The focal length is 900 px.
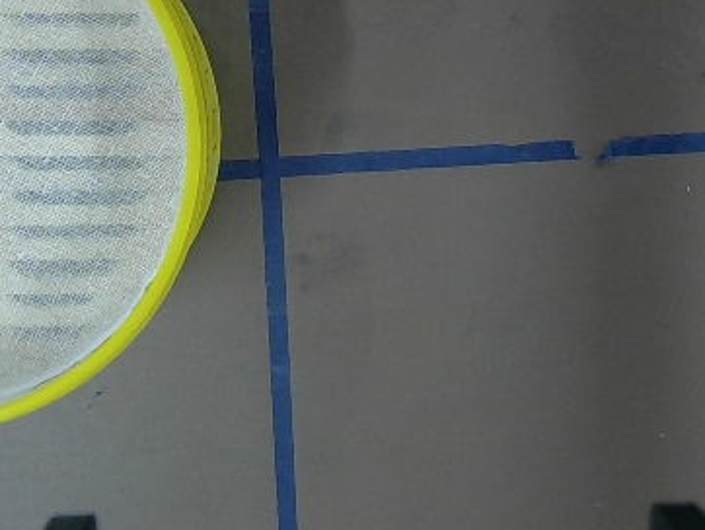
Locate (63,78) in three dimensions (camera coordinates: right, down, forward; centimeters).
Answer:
(-11.2, -7.2, 33.8)

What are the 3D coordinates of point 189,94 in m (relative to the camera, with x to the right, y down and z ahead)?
(-0.057, -0.060, 0.312)

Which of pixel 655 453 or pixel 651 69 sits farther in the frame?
pixel 655 453

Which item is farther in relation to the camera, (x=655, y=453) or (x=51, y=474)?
(x=655, y=453)

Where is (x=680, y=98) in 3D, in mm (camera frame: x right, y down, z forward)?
(164, -84, 454)

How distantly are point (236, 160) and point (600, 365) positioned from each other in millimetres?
216

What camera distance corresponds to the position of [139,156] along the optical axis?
34.5cm

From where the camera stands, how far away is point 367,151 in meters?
0.44

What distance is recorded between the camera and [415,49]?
43.5cm

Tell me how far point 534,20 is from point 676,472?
0.822ft

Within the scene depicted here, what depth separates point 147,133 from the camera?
343mm

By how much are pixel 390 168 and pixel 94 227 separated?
0.16 m

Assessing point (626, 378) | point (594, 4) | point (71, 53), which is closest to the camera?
point (71, 53)

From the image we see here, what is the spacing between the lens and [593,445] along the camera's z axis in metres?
0.49

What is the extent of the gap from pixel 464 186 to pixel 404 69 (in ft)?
0.22

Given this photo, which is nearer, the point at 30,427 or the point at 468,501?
the point at 30,427

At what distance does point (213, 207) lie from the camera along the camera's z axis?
1.450 ft

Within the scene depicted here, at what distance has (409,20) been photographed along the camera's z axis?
1.417 feet

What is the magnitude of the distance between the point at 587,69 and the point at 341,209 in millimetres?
140

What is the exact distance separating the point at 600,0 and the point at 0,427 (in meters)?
0.37

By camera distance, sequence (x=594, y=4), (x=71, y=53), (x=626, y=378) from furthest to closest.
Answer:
(x=626, y=378) → (x=594, y=4) → (x=71, y=53)

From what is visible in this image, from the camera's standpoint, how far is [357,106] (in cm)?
43.8

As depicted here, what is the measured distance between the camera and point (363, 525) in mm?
486
